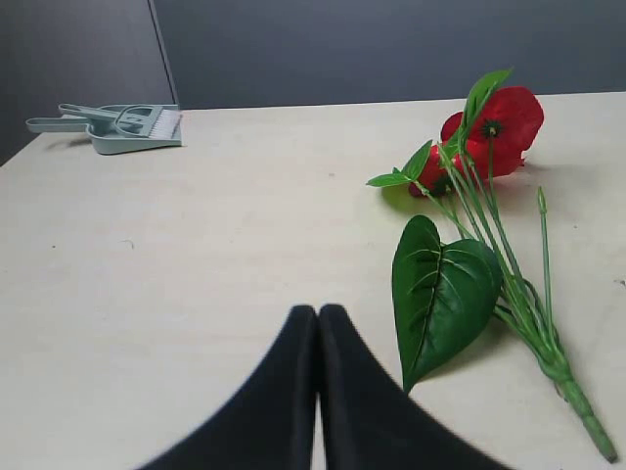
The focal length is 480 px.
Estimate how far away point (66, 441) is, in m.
0.279
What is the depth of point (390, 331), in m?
0.332
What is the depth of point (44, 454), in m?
0.273
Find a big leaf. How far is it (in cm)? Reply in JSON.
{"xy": [440, 288], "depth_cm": 31.4}
